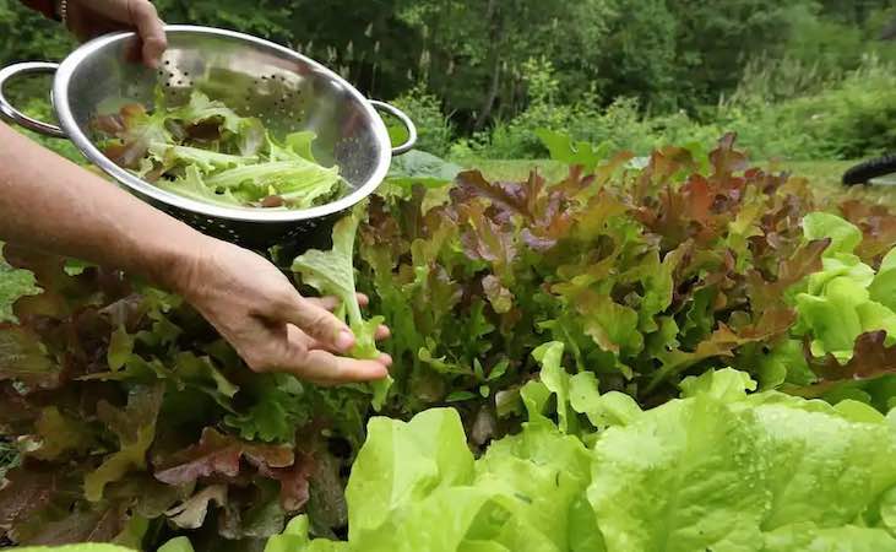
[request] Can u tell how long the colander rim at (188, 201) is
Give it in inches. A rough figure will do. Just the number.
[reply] 11
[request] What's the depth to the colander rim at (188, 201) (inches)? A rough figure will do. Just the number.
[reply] 40
